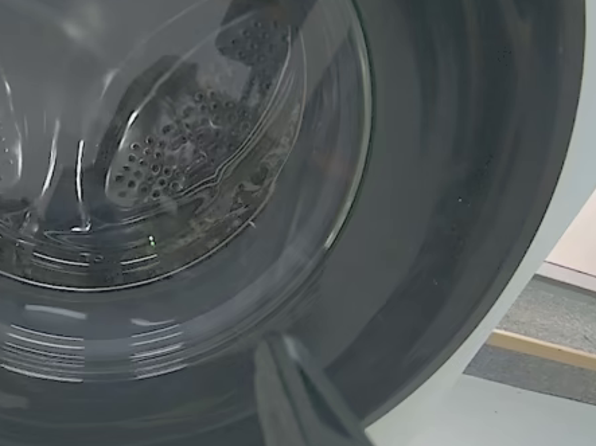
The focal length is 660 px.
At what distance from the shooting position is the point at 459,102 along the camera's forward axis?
38.3 centimetres

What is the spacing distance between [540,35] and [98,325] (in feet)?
1.02

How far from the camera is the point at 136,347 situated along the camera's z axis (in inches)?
17.66

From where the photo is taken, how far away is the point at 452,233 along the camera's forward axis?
16.26 inches

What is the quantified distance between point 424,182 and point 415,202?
0.51 inches

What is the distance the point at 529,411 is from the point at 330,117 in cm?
118.0

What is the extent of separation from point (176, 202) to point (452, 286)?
176 millimetres

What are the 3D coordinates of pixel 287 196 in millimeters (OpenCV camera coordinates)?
(-7, -16, 432)

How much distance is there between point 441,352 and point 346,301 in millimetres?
66

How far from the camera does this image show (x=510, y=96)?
1.241ft

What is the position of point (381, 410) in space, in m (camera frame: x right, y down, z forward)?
(0.054, 0.124, 0.452)

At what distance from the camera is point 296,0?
1.229ft

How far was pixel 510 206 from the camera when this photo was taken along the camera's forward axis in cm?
40.3

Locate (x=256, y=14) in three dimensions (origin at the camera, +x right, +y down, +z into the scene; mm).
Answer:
(-23, -114, 377)

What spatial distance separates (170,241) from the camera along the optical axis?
1.446 feet

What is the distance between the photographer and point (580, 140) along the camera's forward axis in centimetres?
44.3

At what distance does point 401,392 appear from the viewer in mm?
450

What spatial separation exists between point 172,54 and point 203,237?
12.2cm
